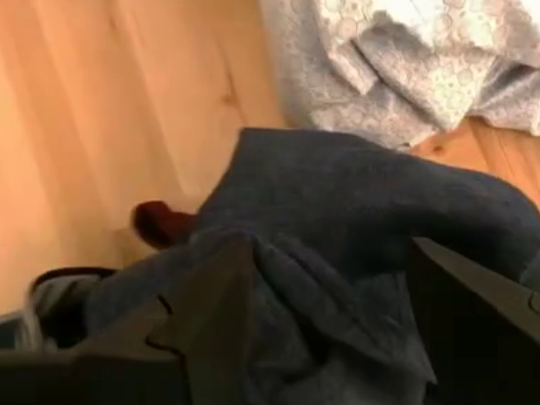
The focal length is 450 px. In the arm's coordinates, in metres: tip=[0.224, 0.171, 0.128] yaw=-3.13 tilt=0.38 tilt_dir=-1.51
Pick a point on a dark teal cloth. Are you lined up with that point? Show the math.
Dark teal cloth: pixel (340, 283)
Spot straight below the gripper: (337, 259)
Error right in the picture ≈ 0.001 m
Error up in the picture ≈ -0.006 m
Picture right, in the arm's axes = (cos(yaw), sin(yaw)) = (cos(-3.13), sin(-3.13)) = (-1.000, -0.012)
Picture up, in the arm's axes = (-sin(yaw), cos(yaw)) = (0.012, -1.000)
Move = error right × picture right + error up × picture up = 0.001 × (-1.000, -0.012) + (-0.006) × (0.012, -1.000) = (-0.001, 0.006) m
Target = tip + move = (0.224, 0.171) + (-0.001, 0.006) = (0.223, 0.177) m
Length of the move = √((-0.001)² + 0.006²) = 0.006 m
Lined up (within 0.02 m)? 0.006 < 0.02, so yes
